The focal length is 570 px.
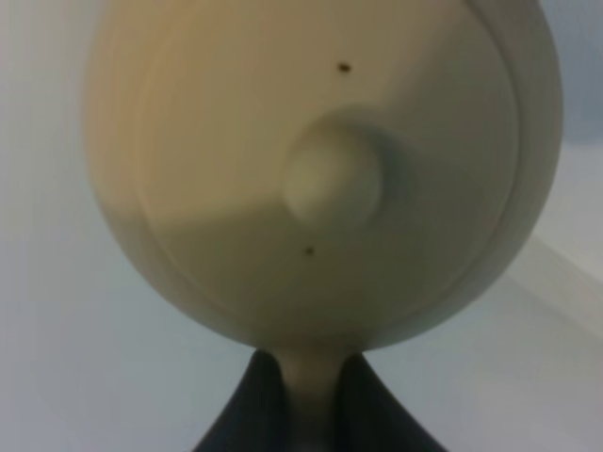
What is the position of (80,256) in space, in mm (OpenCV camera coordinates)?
(-66, 10, 173)

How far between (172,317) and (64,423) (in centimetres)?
5.8

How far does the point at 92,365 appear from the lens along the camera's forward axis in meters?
0.187

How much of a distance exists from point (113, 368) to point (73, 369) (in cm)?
1.3

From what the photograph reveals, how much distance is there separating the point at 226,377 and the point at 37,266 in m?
0.068

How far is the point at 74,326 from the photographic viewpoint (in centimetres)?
18.2

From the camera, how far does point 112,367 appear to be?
0.614ft

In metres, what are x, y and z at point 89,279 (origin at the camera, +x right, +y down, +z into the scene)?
(-0.064, 0.017, 0.176)

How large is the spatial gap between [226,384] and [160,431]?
3.0cm

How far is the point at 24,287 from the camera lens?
0.584 ft

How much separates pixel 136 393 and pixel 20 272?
0.053 m

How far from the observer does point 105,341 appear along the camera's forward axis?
7.24 inches

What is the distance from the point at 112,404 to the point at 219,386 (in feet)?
0.122

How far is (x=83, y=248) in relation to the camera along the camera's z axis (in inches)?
6.77

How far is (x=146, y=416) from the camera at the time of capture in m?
0.193

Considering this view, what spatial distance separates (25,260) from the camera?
0.572 ft

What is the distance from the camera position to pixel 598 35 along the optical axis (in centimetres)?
14.5

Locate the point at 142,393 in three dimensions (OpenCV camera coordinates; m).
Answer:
(-0.052, 0.056, 0.190)
